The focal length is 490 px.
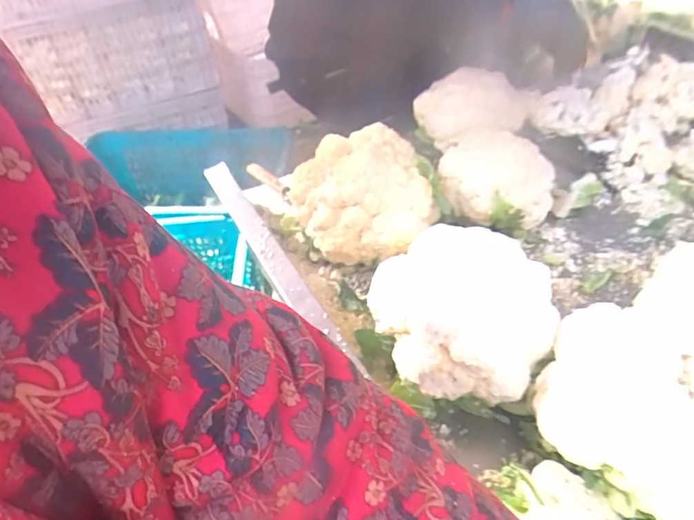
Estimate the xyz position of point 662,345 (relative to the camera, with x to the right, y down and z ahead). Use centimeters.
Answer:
(27.6, 7.5, 42.8)

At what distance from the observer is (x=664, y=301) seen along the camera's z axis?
1.549ft

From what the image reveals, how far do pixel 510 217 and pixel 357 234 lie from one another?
0.731 feet

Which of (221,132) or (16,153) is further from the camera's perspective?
(221,132)

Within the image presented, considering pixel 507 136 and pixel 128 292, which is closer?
pixel 128 292

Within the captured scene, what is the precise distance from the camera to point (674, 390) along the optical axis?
40.5 centimetres

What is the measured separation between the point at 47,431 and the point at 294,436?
0.324 feet

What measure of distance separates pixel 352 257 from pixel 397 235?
6.8 centimetres

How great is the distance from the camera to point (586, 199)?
0.77 meters

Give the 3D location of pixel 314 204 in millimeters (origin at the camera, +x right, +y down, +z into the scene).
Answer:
(-42, -72, 635)

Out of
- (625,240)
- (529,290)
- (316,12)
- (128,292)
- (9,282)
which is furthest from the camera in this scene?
(316,12)

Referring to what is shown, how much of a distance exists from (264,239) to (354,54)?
437mm

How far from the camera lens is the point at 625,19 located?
2.02 meters

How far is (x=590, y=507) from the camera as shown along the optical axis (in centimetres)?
41.6

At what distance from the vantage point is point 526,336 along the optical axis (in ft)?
1.57

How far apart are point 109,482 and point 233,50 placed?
5.001 feet

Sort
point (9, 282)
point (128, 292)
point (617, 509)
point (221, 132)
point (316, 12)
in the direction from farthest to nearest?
point (221, 132) > point (316, 12) > point (617, 509) > point (128, 292) > point (9, 282)

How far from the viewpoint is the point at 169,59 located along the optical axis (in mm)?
1221

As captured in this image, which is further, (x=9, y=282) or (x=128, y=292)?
(x=128, y=292)

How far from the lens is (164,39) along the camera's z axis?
118.6cm

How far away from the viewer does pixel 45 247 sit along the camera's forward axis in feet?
0.46

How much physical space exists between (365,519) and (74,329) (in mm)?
172

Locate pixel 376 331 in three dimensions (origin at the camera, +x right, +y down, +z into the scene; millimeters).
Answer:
(33, 81, 558)
